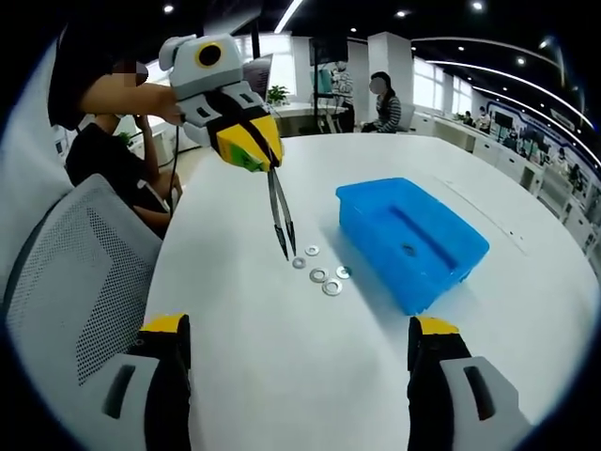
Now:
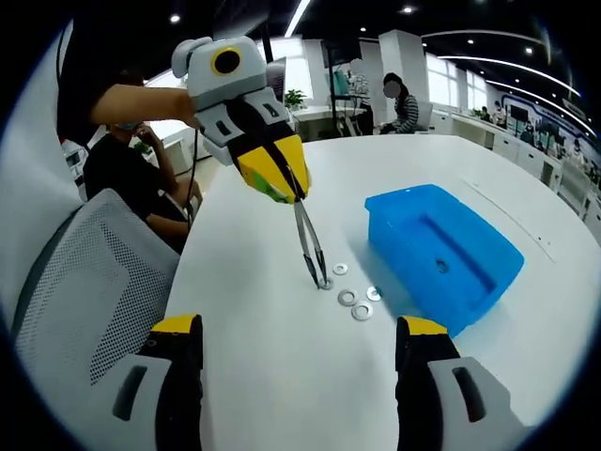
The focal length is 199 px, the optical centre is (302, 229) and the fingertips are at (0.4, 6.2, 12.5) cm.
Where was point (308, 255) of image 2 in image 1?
[279, 226]
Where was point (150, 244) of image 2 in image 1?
[134, 228]
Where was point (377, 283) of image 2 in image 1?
[347, 263]
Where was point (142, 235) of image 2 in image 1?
[126, 219]
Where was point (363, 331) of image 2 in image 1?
[334, 306]
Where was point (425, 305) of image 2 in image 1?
[393, 284]
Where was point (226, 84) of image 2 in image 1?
[208, 75]
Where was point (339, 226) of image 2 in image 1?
[312, 213]
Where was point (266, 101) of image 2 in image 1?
[242, 92]
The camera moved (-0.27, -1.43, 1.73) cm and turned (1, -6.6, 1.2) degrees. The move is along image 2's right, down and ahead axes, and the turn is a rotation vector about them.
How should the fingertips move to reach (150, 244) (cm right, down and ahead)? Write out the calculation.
In image 1: (134, 228)
Lens distortion: too large to triangulate
Depth ≈ 22.2 cm
Right of the camera ≈ -21.5 cm
Down from the camera ≈ 2.2 cm
Offset = (right, down, depth) - fingertips = (-21.5, 2.2, 22.2) - (0.4, 6.2, 12.5) = (-21.9, -4.0, 9.7) cm
Between the fingers? no
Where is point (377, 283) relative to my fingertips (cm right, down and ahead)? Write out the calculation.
In image 1: (347, 263)
Lens distortion: too large to triangulate
Depth ≈ 18.5 cm
Right of the camera ≈ 7.7 cm
Down from the camera ≈ 5.5 cm
Offset = (right, down, depth) - fingertips = (7.7, 5.5, 18.5) - (0.4, 6.2, 12.5) = (7.3, -0.7, 6.0) cm
Between the fingers? no
